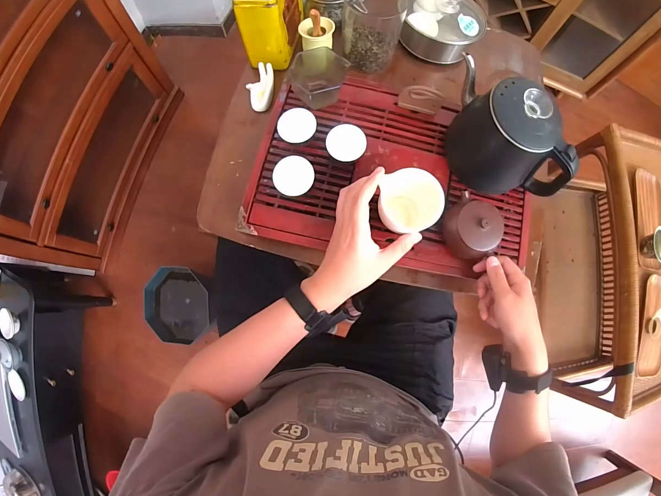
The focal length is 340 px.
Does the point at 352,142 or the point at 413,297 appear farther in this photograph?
the point at 413,297

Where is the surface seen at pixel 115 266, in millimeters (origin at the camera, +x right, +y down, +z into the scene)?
(-880, 93, 1165)

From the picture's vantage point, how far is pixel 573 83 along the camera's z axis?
1039 millimetres

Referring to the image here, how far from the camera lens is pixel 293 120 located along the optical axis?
439mm

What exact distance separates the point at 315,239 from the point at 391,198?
4.61 inches

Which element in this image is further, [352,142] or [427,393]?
[427,393]

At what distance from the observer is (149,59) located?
99.1cm

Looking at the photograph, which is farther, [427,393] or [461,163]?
[427,393]

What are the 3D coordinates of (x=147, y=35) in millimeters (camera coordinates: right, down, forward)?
(-1013, -1056, 1315)

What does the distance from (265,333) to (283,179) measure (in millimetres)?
195

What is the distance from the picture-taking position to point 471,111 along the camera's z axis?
0.40 m

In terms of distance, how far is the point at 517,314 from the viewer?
14.19 inches

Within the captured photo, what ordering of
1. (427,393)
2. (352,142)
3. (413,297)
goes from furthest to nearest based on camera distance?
(413,297), (427,393), (352,142)

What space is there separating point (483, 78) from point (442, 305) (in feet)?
1.50

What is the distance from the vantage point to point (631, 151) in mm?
536

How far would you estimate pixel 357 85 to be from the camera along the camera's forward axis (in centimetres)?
49.0

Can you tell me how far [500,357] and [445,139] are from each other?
33.7 centimetres

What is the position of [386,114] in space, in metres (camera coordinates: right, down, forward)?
(0.083, -0.205, 0.487)

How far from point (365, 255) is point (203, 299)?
0.69m

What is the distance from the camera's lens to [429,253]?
46.2 centimetres

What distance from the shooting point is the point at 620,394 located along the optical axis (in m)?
0.49

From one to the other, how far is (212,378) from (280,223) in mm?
229

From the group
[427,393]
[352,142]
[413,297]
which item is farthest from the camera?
[413,297]
